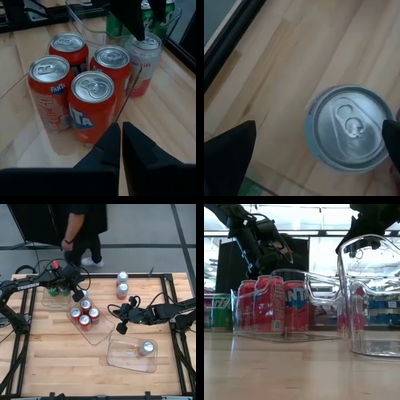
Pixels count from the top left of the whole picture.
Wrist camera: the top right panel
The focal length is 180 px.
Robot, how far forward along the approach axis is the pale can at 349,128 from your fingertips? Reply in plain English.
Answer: The axial distance from the jaws to the pale can at 349,128 is 0.3 inches.
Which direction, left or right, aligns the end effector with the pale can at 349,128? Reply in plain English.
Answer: To center on the pale can at 349,128, the arm must translate right.
